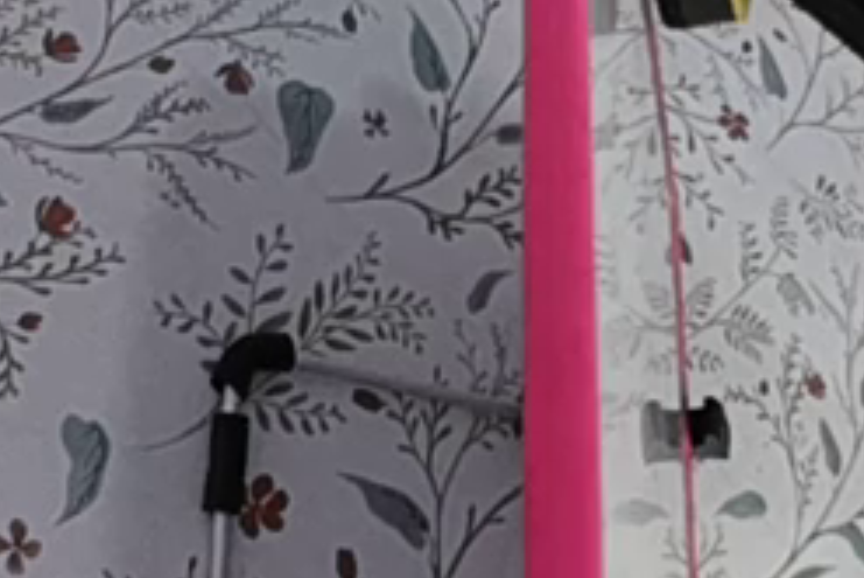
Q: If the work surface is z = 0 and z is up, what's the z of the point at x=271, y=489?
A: Its height is 0 inches.
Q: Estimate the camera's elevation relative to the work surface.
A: It's 11 inches up.
